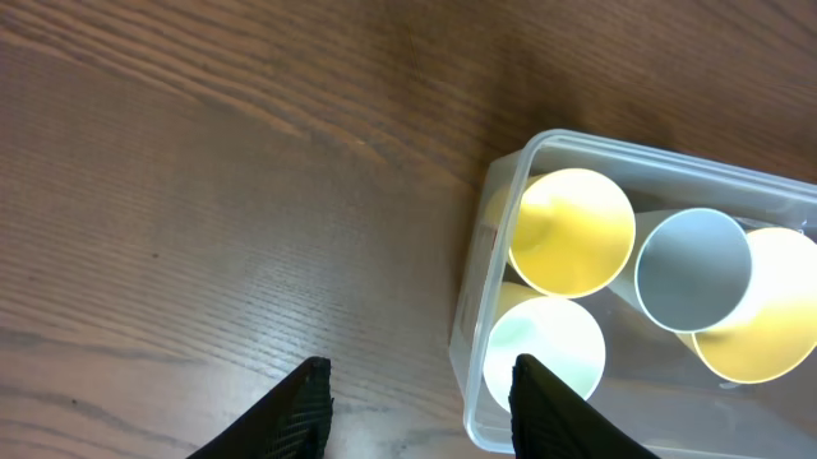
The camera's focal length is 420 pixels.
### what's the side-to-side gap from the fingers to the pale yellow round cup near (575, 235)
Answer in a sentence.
To line the gripper up with the pale yellow round cup near (575, 235), it needs to move 11.3 cm to the right.

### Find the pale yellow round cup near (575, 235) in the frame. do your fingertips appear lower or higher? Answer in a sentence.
In the frame, the fingertips appear lower than the pale yellow round cup near (575, 235).

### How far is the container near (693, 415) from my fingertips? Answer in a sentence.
Measured at the fingertips, my distance to the container near (693, 415) is 39.4 cm.

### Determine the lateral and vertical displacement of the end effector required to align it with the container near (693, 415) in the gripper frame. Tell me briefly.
Go 25.2 cm to the right and 23.8 cm down.

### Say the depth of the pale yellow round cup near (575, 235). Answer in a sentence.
Seen from the camera, the pale yellow round cup near (575, 235) lies at a depth of 28.6 cm.

